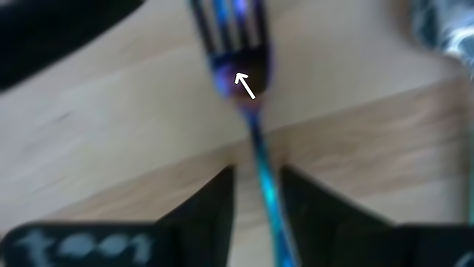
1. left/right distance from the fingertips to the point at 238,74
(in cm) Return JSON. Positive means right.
{"right_cm": -1.0}
